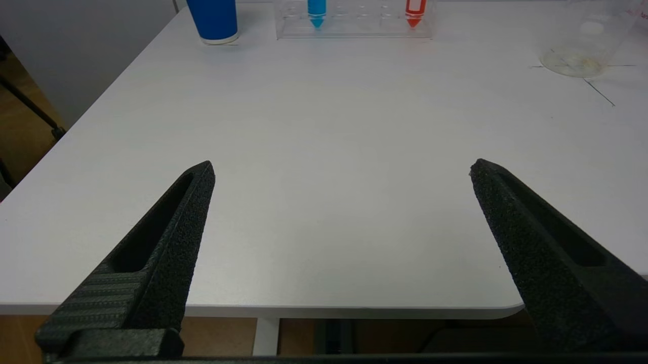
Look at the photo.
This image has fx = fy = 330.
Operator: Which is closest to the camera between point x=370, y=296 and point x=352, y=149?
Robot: point x=370, y=296
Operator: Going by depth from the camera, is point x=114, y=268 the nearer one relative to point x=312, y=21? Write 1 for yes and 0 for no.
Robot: 1
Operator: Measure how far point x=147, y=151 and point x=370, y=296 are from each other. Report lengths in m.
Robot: 0.257
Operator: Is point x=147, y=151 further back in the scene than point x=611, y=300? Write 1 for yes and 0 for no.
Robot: 1
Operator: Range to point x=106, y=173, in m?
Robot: 0.306
